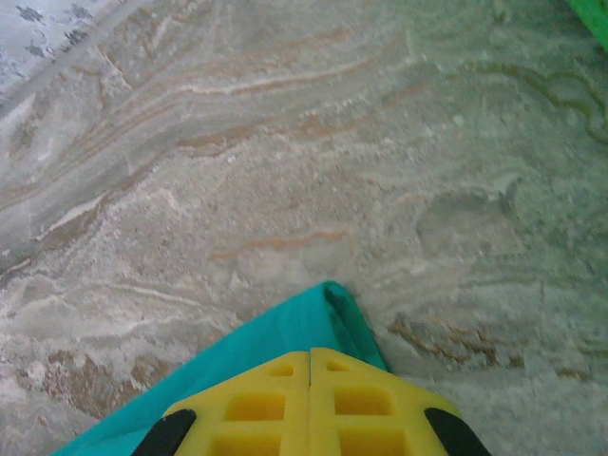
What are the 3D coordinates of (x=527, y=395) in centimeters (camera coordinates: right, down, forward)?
(6.5, 4.9, 10.7)

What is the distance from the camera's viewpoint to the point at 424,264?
0.13 meters

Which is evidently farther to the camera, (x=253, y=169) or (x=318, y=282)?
(x=253, y=169)

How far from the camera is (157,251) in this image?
18.4 cm

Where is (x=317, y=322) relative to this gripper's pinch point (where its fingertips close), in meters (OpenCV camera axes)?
(0.003, -0.001, 0.042)

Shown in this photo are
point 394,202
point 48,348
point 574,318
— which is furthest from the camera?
point 48,348

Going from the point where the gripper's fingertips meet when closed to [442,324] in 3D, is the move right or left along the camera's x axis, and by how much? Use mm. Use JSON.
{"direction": "right", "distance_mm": 44}

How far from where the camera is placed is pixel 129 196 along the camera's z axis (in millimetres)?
200

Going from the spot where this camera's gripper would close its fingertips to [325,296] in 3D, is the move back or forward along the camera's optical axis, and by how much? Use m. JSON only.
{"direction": "forward", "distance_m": 0.045}

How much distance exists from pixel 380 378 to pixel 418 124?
0.09 metres

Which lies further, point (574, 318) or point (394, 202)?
point (394, 202)

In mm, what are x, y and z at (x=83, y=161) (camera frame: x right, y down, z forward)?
(-135, -40, 224)

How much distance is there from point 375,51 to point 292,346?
0.12 meters

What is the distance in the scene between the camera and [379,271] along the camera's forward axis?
5.22 inches

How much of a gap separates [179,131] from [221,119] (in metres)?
0.03

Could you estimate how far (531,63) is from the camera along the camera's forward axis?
12.0 centimetres

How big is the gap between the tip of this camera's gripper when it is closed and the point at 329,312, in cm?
4.3

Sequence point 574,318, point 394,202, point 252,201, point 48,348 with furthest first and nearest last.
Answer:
1. point 48,348
2. point 252,201
3. point 394,202
4. point 574,318

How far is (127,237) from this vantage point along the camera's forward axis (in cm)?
19.6

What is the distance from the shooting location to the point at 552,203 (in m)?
0.11

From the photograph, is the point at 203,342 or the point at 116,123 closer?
the point at 203,342

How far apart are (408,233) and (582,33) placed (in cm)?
8.2

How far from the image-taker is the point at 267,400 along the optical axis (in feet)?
0.24

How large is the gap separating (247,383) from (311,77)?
129 mm

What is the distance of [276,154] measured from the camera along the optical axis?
160 millimetres

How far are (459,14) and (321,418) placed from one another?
0.464 ft

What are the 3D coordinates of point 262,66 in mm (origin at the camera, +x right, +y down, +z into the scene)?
(-20, -75, 171)
